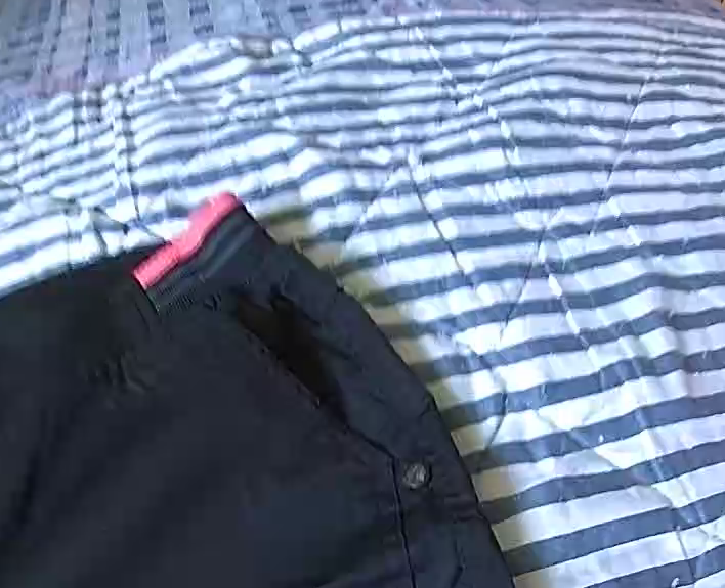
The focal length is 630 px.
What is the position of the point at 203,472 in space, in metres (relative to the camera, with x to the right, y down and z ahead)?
(-0.061, 0.069, 0.231)

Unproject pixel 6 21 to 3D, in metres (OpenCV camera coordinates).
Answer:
(-0.370, -0.341, 0.603)

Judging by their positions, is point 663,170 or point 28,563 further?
point 663,170

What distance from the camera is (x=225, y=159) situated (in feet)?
1.244

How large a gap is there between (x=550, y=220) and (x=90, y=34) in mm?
446

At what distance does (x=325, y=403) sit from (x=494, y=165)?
0.202 meters

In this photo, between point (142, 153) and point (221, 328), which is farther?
point (142, 153)

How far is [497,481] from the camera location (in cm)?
24.8

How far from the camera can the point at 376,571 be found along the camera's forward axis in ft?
0.684

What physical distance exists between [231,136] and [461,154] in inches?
5.60

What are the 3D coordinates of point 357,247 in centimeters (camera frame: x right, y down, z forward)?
(-0.2, -2.4, 32.9)

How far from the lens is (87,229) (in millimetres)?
341

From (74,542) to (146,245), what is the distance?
0.170 m

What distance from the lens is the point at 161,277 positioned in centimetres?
29.5

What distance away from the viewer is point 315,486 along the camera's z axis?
228mm

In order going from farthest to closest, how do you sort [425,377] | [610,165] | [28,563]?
[610,165] → [425,377] → [28,563]

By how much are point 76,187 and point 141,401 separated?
7.33 inches

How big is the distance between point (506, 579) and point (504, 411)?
8.0cm

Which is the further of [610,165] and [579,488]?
[610,165]

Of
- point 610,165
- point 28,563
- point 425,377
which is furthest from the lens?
point 610,165

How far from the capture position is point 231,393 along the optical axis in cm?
25.3

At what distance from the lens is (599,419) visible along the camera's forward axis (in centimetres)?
27.0

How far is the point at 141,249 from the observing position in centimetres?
31.8
